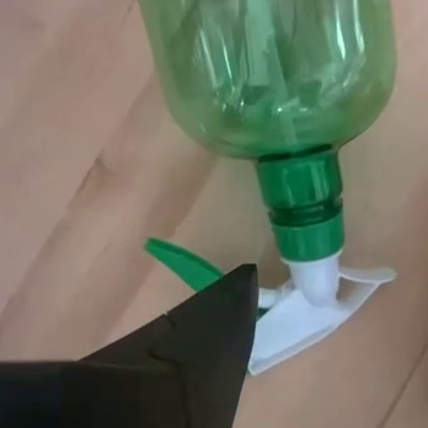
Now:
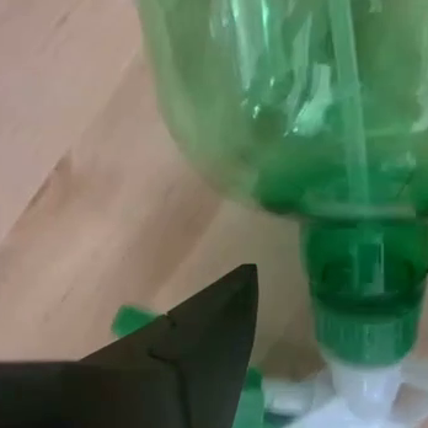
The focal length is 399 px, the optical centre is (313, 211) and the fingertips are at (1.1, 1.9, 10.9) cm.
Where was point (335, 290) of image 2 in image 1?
[281, 209]
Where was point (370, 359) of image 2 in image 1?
[312, 256]
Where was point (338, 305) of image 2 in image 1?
[284, 220]
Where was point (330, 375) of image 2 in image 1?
[290, 275]
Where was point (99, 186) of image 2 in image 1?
[124, 172]
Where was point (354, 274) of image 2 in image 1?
[292, 194]
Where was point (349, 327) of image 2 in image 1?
[293, 233]
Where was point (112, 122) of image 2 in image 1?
[131, 127]
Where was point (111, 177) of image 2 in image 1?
[132, 164]
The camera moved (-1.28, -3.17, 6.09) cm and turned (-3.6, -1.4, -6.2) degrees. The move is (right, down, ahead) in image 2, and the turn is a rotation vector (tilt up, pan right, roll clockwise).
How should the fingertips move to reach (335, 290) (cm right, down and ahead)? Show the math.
Match in image 1: (281, 209)
Lens distortion: small
Without the rotation = (281, 209) rotated by (3.6, 1.4, 6.2) degrees = (292, 181)
Parallax in y = 181 - 290 = -109 px
Pixels from centre = 181 - 211 = -30 px
Depth = (focal length · move down - pixels from centre · move ahead) / parallax = (399 · (-3.17) - (-30) · 6.09) / (-109) = (-1264.83 - (-182.7)) / (-109) = -1082.13 / (-109) = 9.9 cm
Right of the camera = (x - centre x) · depth / focal length = (335 - 313) · 9.9 / 399 = 0.5 cm
Down from the camera = (y - centre y) · depth / focal length = (290 - 211) · 9.9 / 399 = 2.0 cm
From the fingertips = (right, down, depth) - fingertips = (0.5, 2.0, 9.9) - (1.1, 1.9, 10.9) = (-0.6, 0.1, -1.0) cm
Would the fingertips close on that exact spot? yes
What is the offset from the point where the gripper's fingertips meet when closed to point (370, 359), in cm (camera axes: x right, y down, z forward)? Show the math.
Match in image 1: (312, 256)
Lens distortion: small
Without the rotation = (312, 256) rotated by (3.6, 1.4, 6.2) degrees = (318, 231)
Parallax in y = 231 - 359 = -128 px
Pixels from centre = 231 - 211 = 20 px
Depth = (focal length · move down - pixels from centre · move ahead) / parallax = (399 · (-3.17) - 20 · 6.09) / (-128) = (-1264.83 - 121.8) / (-128) = -1386.63 / (-128) = 10.8 cm
Right of the camera = (x - centre x) · depth / focal length = (370 - 313) · 10.8 / 399 = 1.5 cm
Down from the camera = (y - centre y) · depth / focal length = (359 - 211) · 10.8 / 399 = 4.0 cm
From the fingertips = (right, down, depth) - fingertips = (1.5, 4.0, 10.8) - (1.1, 1.9, 10.9) = (0.4, 2.1, -0.1) cm
Would the fingertips close on that exact spot? no
